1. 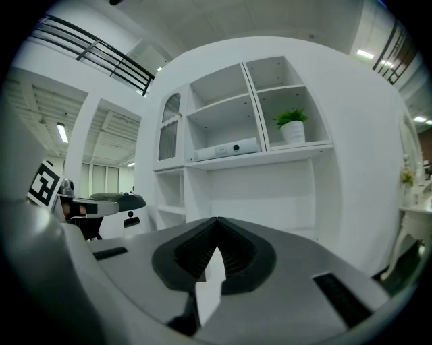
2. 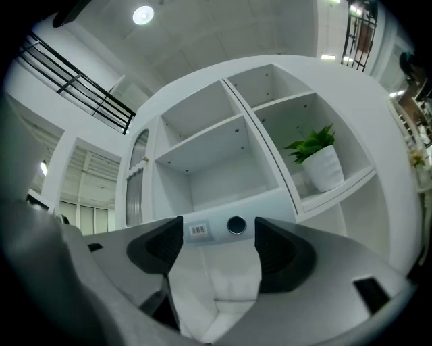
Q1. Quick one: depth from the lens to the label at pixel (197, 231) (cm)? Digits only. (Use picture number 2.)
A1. 15.7

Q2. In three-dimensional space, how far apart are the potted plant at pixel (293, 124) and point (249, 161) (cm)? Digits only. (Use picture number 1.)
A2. 26.0

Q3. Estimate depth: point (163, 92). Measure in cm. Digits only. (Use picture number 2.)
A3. 157.9

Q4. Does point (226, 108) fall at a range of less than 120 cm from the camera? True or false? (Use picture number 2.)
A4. true

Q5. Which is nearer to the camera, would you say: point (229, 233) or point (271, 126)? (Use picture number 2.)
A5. point (229, 233)

